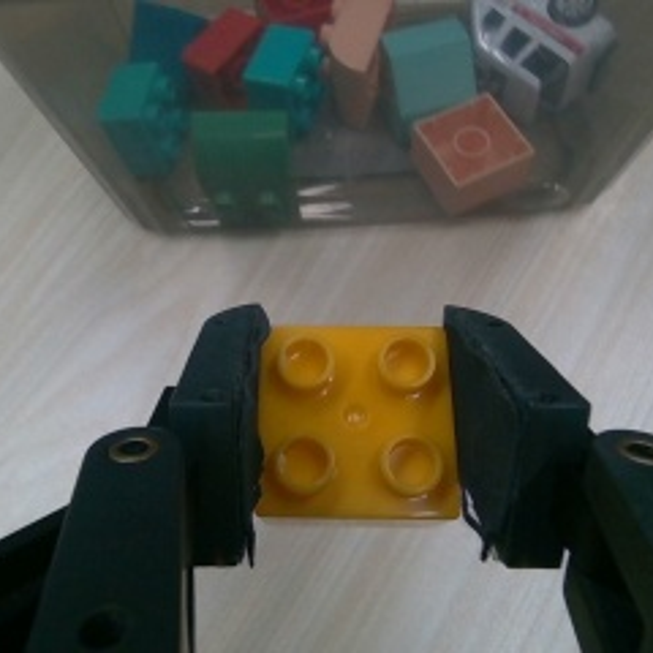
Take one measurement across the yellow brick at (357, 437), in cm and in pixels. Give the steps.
True size ≈ 3.3 cm
Edges: (357, 327), (357, 515)
Size in the image = 515 − 327 = 188 px
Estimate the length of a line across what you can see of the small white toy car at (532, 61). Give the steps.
True size ≈ 3.3 cm
Edges: (477, 61), (602, 61)
Size in the image = 602 − 477 = 125 px
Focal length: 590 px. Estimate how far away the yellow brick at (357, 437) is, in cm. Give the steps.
Depth = focal length × true size ÷ size in the image = 590 × 3.3 ÷ 188 = 10.4 cm
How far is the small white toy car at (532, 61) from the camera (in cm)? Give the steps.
Depth = focal length × true size ÷ size in the image = 590 × 3.3 ÷ 125 = 15.6 cm
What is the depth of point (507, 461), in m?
0.077
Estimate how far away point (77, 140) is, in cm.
18.3
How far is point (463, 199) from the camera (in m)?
0.217
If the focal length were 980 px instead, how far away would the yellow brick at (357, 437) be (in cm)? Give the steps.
Depth = focal length × true size ÷ size in the image = 980 × 3.3 ÷ 188 = 17.2 cm
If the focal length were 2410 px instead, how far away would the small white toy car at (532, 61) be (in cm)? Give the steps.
Depth = focal length × true size ÷ size in the image = 2410 × 3.3 ÷ 125 = 63.6 cm
